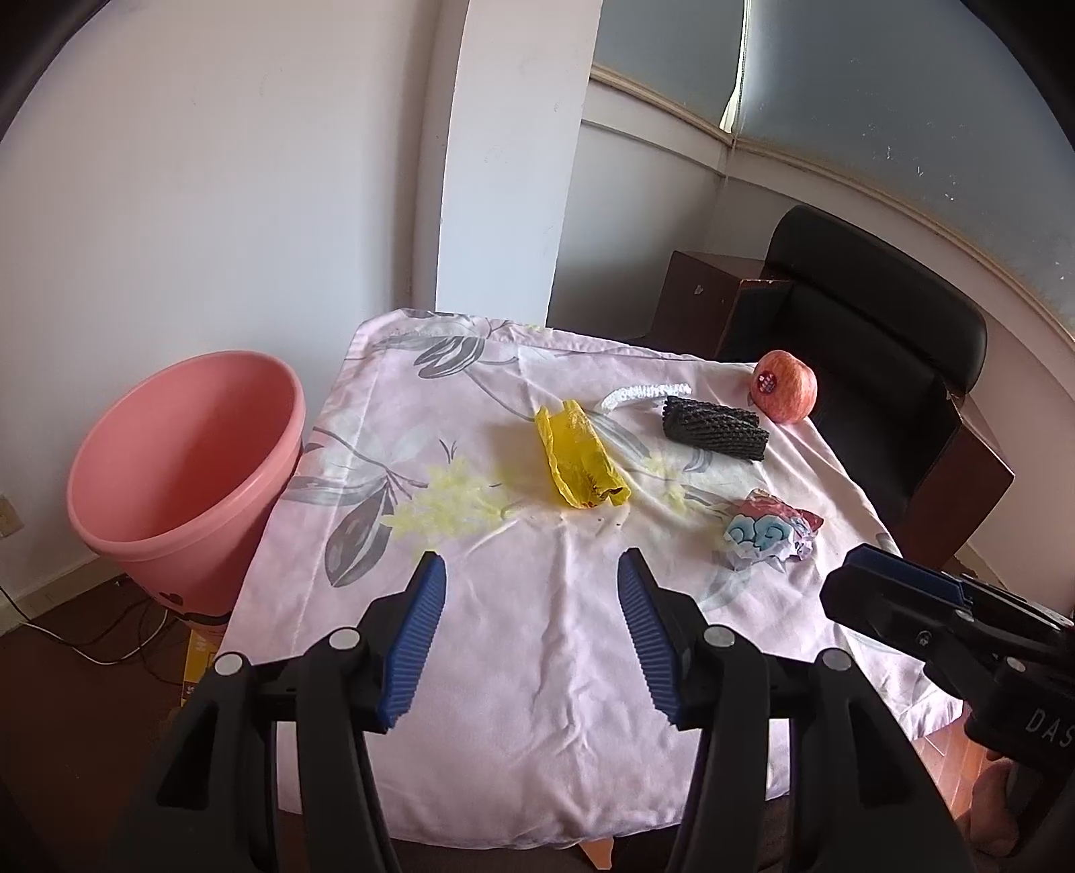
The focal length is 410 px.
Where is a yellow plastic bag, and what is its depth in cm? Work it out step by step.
Position in the image: (580, 465)
Edges: (551, 473), (601, 443)
Apparent size = √((601 - 551)² + (473 - 443)²) = 58 px
True size ≈ 4.1 cm
Depth = focal length × true size / apparent size = 410 × 4.1 / 58 = 29.0 cm
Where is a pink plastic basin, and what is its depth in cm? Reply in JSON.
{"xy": [199, 486], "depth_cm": 32.1}
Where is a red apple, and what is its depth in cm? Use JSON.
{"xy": [781, 383], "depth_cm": 37.8}
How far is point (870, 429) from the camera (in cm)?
77.5
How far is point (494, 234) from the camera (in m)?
0.65
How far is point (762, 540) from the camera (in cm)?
21.9
